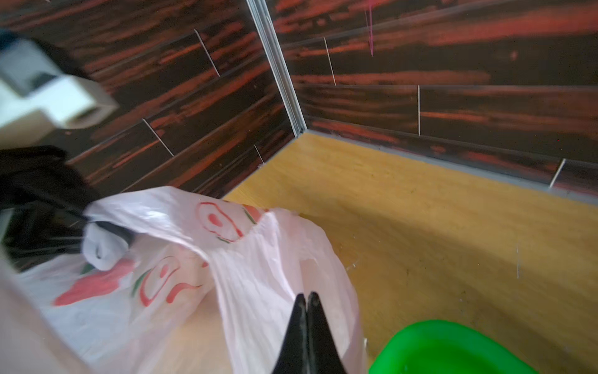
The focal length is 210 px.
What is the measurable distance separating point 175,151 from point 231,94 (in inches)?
9.13

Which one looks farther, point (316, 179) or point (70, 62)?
point (316, 179)

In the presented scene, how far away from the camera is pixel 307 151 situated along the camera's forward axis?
0.673m

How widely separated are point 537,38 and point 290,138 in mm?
678

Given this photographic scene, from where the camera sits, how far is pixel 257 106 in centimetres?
71.6

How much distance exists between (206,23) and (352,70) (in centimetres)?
40.5

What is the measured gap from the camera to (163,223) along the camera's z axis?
16.3 cm

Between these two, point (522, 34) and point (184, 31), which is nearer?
point (522, 34)

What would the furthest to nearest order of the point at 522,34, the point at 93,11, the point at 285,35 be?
the point at 285,35 → the point at 93,11 → the point at 522,34

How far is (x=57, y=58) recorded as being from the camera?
0.141 m

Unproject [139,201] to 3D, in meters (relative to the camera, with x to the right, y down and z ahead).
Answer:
(-0.133, 0.013, 0.167)

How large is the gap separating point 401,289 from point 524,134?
31.4cm

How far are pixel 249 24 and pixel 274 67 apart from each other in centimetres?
13.0

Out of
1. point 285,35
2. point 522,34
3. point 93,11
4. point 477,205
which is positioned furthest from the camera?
point 285,35

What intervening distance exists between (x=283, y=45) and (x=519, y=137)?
614 mm

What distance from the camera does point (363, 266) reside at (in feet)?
1.178

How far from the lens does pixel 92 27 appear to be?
43.5 cm

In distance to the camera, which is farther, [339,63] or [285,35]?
[285,35]

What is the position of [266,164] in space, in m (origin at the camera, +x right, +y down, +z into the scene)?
(-0.129, -0.061, 0.705)

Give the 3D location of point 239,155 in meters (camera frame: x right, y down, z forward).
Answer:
(-0.228, -0.093, 0.729)

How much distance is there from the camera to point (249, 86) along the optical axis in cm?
67.9

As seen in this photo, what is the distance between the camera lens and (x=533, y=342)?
0.235 meters

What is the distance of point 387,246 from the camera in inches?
14.56
